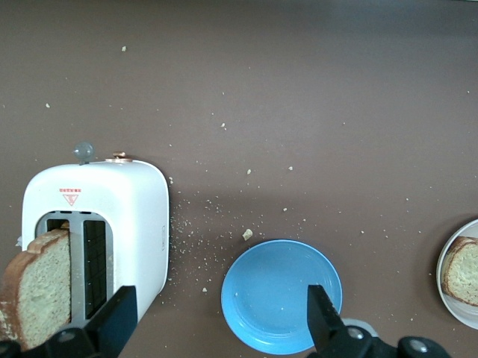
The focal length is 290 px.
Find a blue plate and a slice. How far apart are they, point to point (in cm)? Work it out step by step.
Blue plate: at (266, 283), depth ≈ 48.6 cm
Slice: at (460, 262), depth ≈ 45.7 cm
Offset across the image ≈ 31.1 cm
Depth offset = 48.6 - 45.7 = 2.9 cm
Distance = √(offset across the image² + depth offset²) = √(31.1² + 2.9²) = 31.2 cm
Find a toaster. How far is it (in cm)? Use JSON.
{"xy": [112, 201], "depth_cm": 31.8}
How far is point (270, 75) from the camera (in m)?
0.46
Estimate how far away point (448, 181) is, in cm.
47.3
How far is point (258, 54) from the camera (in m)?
0.46
